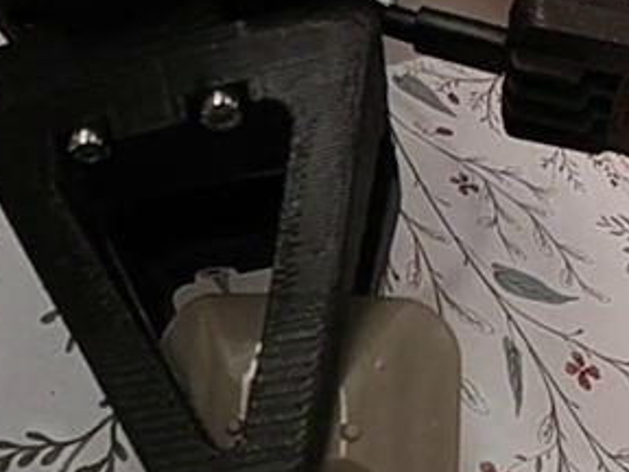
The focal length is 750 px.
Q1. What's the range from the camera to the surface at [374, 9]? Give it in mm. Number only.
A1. 108

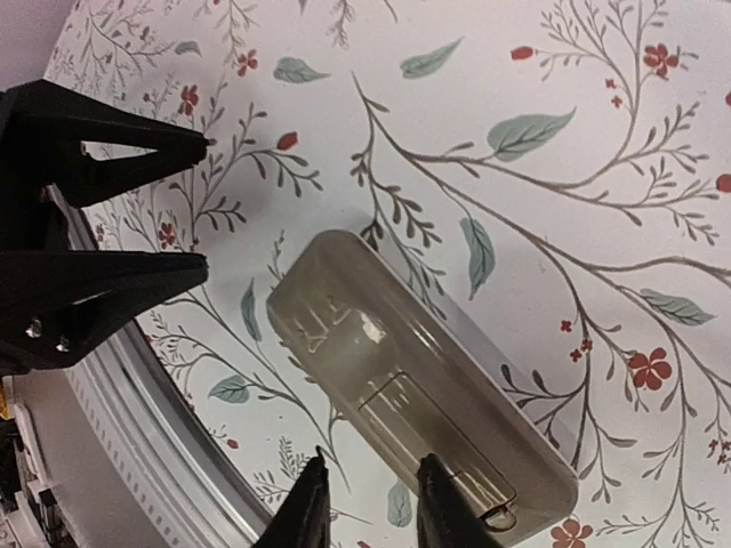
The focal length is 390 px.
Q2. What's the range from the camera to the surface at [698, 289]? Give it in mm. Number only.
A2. 93

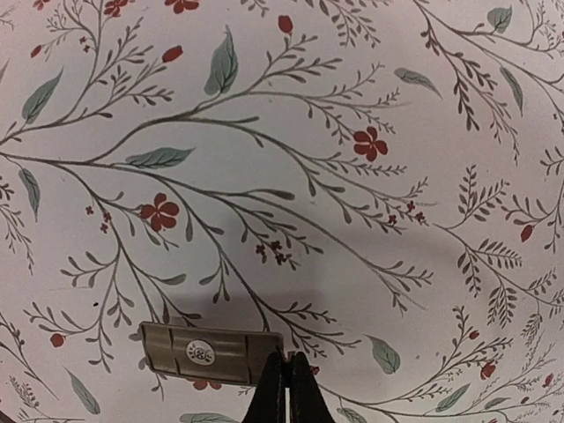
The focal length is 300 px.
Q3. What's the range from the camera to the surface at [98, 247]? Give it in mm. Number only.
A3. 112

